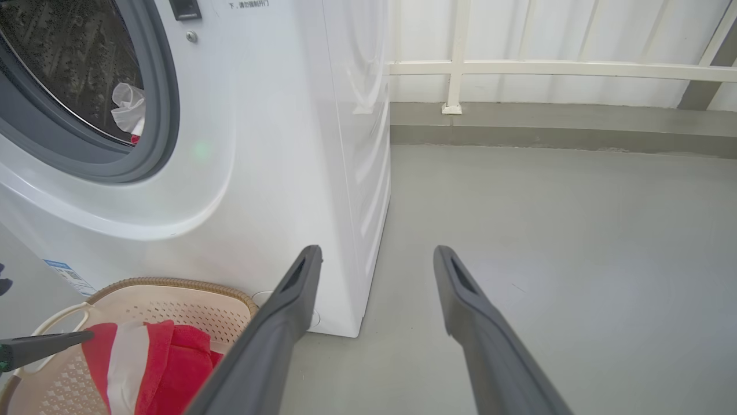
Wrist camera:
Q1. The basket seen at 217,300 — depth?
A1. 414 mm

Q2. Point 376,277 — depth?
A2. 579 mm

Q3. The grey rubber gasket seen at 163,115 — depth?
A3. 274 mm

Q4. Point 587,303 — depth?
A4. 500 mm

Q5. Point 338,248 — depth?
A5. 325 mm

Q6. Point 644,114 — depth?
A6. 1001 mm

Q7. Say which is more distant from the camera: point 422,71 or point 253,54.
A7. point 422,71

Q8. Need depth of point 74,382 from the camera.
A8. 359 mm

